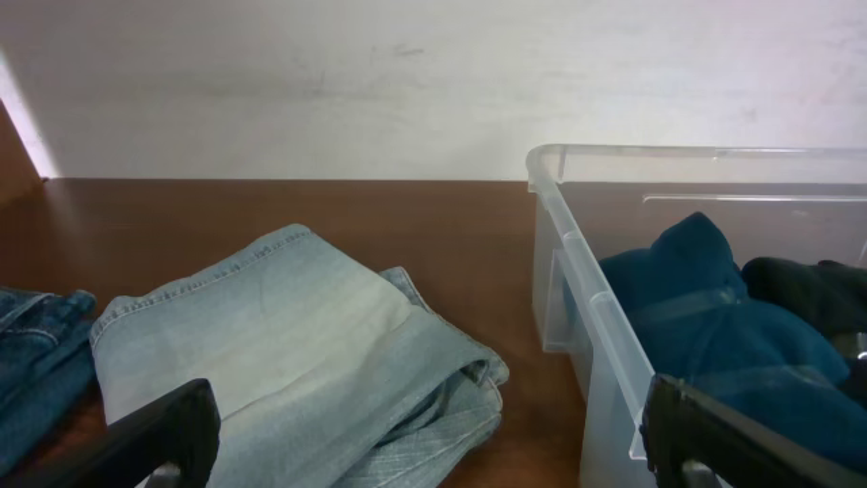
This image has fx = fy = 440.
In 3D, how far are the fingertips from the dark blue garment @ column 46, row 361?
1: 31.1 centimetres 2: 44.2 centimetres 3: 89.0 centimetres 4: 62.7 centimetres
1: 31.1 centimetres

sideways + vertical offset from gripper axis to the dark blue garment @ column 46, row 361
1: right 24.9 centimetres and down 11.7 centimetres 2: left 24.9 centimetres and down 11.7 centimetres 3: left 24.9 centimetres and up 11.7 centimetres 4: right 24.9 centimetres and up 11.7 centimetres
2: left 24.9 centimetres and down 11.7 centimetres

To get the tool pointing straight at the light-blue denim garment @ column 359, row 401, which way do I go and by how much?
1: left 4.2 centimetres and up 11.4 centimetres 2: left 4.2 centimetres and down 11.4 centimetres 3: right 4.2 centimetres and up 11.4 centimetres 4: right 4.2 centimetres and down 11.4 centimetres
2: left 4.2 centimetres and down 11.4 centimetres

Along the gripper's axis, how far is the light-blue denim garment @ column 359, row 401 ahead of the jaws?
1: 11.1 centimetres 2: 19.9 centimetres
1: 11.1 centimetres

